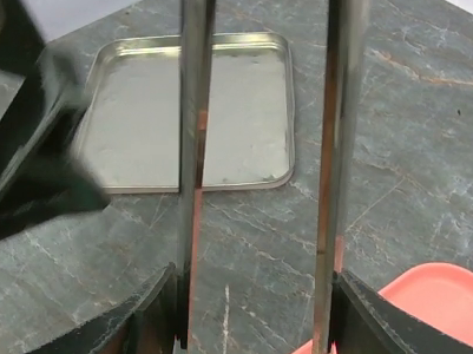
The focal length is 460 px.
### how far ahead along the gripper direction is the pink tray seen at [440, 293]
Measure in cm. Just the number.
7.0

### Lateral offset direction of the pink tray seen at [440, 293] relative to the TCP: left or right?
right

